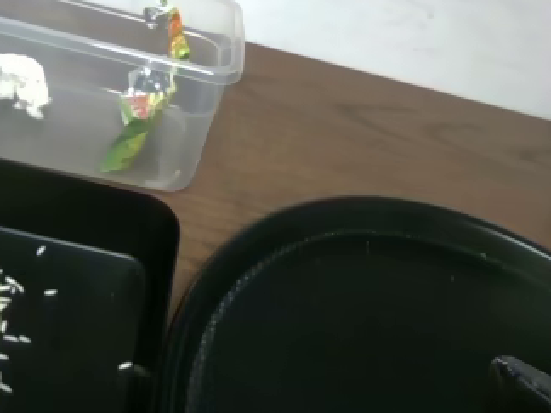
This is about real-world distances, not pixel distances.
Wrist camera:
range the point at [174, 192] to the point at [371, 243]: 0.140 meters
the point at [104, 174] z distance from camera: 0.356 meters
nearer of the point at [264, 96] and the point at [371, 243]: The point at [371, 243]
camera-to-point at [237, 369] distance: 0.279 meters
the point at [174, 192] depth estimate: 0.369 meters
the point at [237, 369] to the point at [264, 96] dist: 0.303 meters
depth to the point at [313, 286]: 0.342 meters
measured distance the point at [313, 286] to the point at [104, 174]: 0.153 meters
